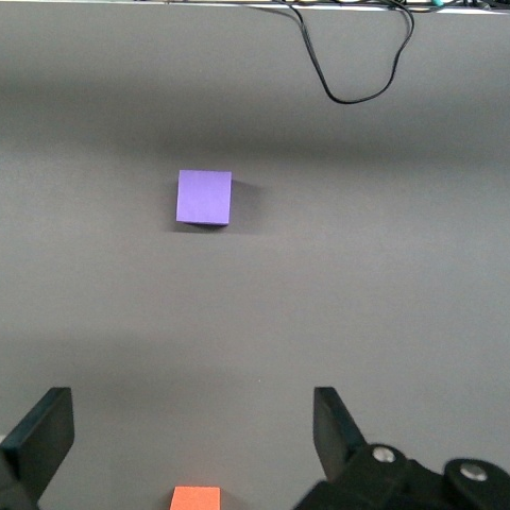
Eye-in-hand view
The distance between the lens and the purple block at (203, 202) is 47 centimetres.
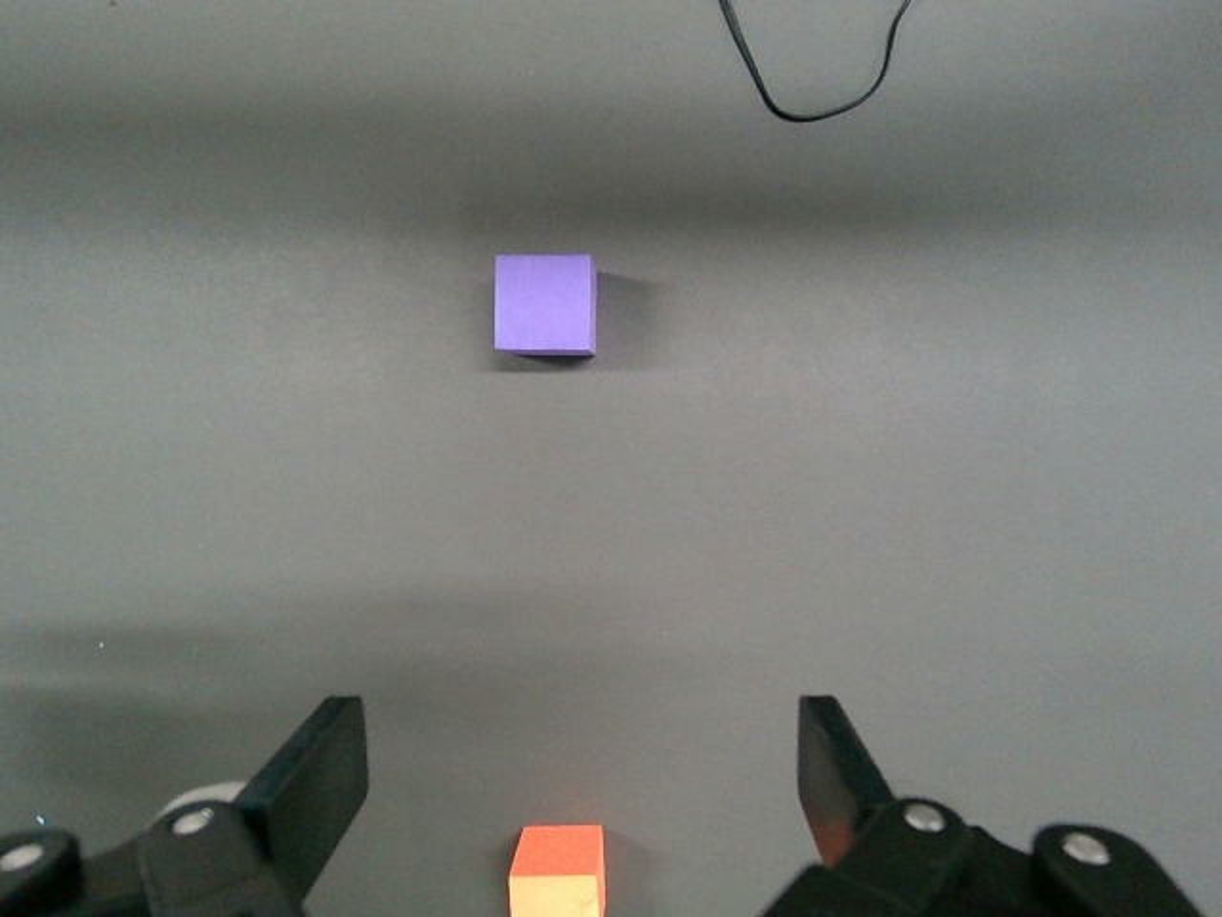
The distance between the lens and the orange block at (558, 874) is 49 centimetres.
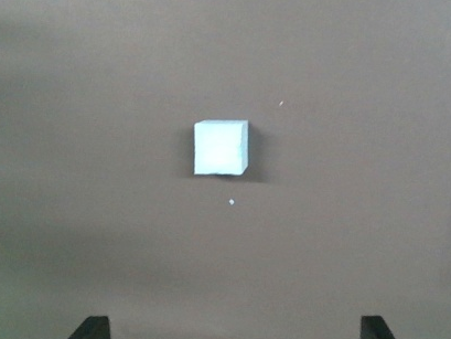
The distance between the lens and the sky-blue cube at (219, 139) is 51 centimetres.
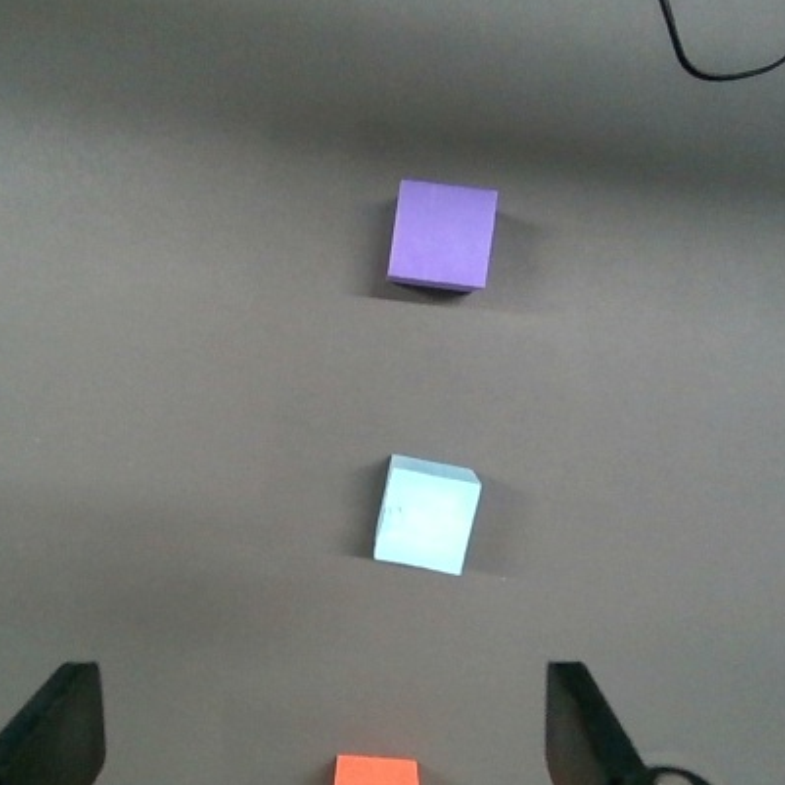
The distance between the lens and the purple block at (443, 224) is 46 centimetres.
